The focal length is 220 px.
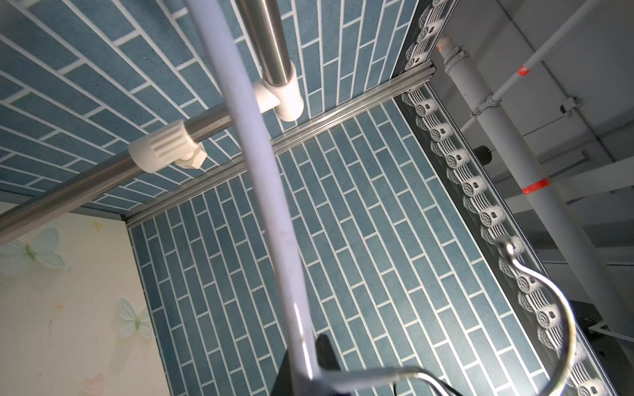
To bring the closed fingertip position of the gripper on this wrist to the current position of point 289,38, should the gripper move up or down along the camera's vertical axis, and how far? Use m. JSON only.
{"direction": "up", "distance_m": 0.329}

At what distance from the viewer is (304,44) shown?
40.3 centimetres

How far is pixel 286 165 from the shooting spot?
25.19 inches

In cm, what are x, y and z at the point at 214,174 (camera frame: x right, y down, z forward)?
(-27.2, -10.1, 63.3)

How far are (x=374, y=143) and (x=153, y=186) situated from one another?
23.87 inches

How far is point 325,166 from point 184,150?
0.460m

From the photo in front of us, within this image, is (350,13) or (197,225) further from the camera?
(197,225)

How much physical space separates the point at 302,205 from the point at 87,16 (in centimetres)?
47.3

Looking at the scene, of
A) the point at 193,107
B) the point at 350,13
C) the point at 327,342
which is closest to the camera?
the point at 327,342

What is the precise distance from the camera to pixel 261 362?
0.566 meters

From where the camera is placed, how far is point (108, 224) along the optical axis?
56.7cm

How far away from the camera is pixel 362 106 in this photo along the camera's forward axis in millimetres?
618

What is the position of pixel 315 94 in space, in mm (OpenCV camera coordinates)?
(14, -268, 539)

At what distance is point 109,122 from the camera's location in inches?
14.94

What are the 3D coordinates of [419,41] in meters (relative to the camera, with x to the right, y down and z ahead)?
(0.262, -0.379, 0.526)

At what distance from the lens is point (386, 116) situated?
62.3cm

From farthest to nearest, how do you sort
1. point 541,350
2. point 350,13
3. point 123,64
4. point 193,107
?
point 541,350 → point 193,107 → point 350,13 → point 123,64

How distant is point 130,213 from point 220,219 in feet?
0.862

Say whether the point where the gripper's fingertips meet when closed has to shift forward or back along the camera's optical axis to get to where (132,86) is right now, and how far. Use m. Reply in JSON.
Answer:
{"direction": "forward", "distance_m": 0.249}

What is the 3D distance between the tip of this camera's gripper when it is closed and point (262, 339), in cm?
55.7

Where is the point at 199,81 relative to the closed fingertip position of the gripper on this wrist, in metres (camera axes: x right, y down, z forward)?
(-0.189, -0.261, 0.284)

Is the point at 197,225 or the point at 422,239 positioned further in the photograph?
the point at 197,225

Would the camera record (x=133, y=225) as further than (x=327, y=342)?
Yes

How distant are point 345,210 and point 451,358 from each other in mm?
409

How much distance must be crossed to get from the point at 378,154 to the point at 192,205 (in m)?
0.550

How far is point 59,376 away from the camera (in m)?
0.367

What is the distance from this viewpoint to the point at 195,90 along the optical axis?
0.393 meters
